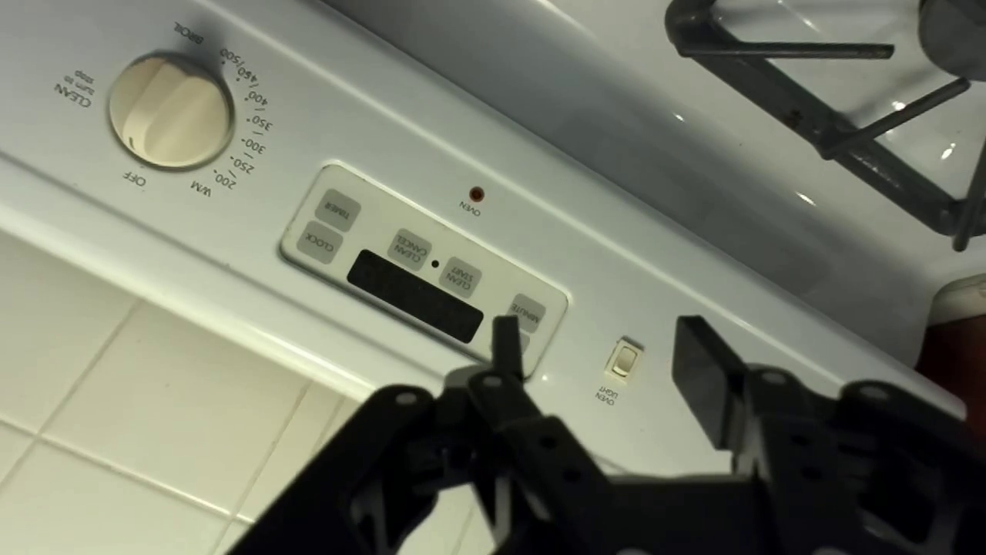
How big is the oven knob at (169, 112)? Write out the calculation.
Physical span: about 4.9 cm
Endpoints: (134, 157), (204, 70)
Span in pixels = sqrt((204 - 134)^2 + (157 - 70)^2) = 112 px
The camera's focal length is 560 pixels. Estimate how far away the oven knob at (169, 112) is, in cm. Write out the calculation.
Depth = focal length * physical span / span in pixels = 560 * 4.9 / 112 = 24.5 cm
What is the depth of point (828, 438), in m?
0.10
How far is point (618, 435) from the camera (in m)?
0.31
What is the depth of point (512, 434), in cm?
9.9
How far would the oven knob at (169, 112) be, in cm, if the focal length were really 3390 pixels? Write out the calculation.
Depth = focal length * physical span / span in pixels = 3390 * 4.9 / 112 = 148.3 cm
